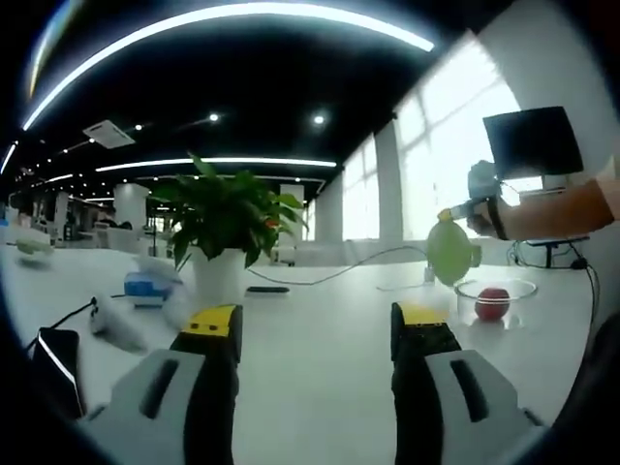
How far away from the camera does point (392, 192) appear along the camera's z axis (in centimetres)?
263.4

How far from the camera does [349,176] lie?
4395 mm

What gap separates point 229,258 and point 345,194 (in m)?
4.34

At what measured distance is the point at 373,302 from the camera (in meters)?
0.45

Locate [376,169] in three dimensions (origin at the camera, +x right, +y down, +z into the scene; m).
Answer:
(0.950, -0.831, 3.093)

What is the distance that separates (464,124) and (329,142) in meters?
2.81

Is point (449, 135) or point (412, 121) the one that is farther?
point (412, 121)

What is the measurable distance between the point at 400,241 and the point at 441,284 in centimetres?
194.4

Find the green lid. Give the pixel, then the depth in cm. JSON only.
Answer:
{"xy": [451, 251], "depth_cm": 41.2}

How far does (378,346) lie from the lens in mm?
237

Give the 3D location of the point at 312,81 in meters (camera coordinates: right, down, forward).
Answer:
(-0.057, -1.910, 2.341)

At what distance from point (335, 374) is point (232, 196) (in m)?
0.34

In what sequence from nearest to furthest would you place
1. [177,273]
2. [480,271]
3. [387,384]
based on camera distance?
[387,384], [177,273], [480,271]

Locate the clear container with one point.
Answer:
[521, 291]

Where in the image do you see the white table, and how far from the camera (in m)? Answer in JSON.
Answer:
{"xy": [319, 329], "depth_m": 0.304}

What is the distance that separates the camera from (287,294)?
1.705ft

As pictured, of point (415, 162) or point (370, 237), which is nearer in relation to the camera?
point (415, 162)

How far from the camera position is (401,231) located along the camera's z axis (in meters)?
2.41

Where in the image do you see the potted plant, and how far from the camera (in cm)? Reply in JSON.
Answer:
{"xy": [227, 218], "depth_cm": 37.1}

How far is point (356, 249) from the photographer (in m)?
3.68

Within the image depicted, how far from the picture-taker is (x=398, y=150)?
2.48 meters
